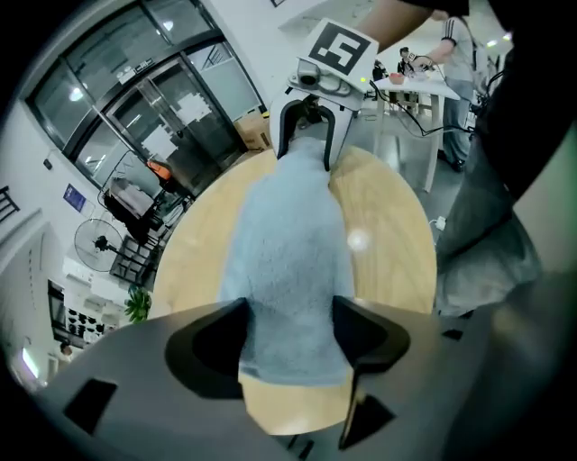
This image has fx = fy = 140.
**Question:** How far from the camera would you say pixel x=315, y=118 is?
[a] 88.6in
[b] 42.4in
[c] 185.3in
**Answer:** a

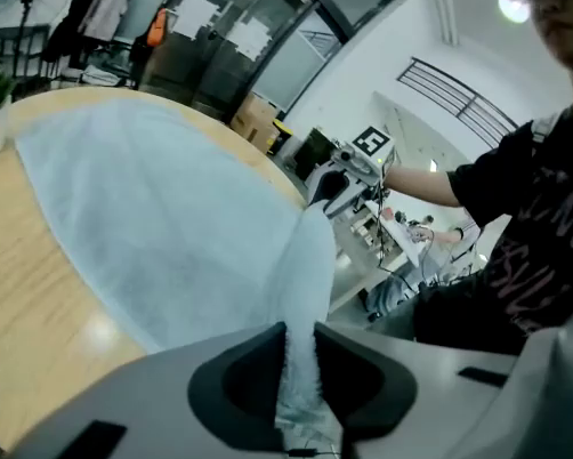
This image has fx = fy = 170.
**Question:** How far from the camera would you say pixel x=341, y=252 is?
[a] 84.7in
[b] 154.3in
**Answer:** a

